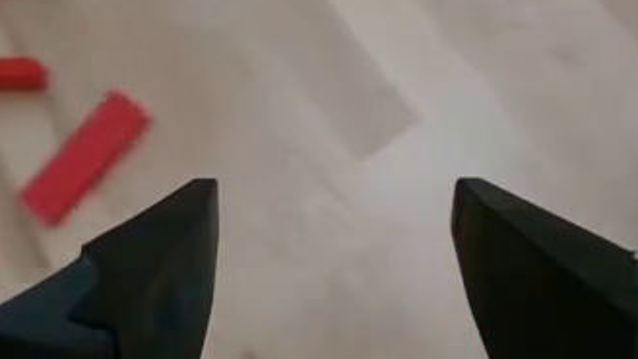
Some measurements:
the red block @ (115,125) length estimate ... 3.4 in
